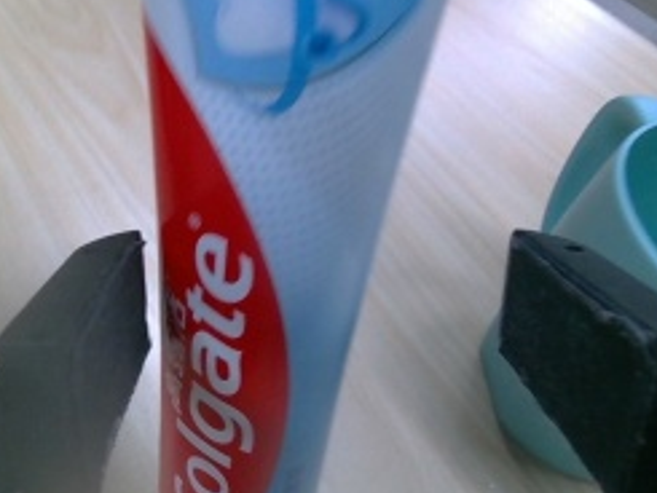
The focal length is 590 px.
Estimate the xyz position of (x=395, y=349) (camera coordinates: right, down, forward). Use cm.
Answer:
(2.5, 4.0, 22.8)

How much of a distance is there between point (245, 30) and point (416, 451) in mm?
169

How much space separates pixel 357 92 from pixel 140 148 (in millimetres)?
202

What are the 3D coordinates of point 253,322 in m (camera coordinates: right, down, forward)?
(-0.013, 0.013, 0.099)

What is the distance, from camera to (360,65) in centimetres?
8.0

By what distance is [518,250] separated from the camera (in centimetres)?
9.6

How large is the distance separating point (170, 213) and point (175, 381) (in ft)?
0.11

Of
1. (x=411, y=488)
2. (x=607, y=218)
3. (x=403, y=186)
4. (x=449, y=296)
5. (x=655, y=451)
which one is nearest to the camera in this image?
(x=655, y=451)

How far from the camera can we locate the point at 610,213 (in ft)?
0.51

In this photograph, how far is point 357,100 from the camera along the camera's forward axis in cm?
8.3

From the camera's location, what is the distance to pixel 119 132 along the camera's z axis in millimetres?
265

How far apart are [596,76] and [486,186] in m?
0.14

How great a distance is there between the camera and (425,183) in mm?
287

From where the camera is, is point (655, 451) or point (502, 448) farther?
point (502, 448)

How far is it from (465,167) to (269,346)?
221mm

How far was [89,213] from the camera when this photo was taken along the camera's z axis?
0.23 meters

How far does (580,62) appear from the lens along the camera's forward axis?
1.257ft

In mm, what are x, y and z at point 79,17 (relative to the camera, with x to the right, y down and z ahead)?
(-139, -128, 310)

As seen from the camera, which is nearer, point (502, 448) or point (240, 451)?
point (240, 451)

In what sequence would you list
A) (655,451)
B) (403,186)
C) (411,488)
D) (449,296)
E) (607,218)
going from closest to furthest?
(655,451), (607,218), (411,488), (449,296), (403,186)

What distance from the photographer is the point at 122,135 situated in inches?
10.37

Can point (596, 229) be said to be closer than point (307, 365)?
No
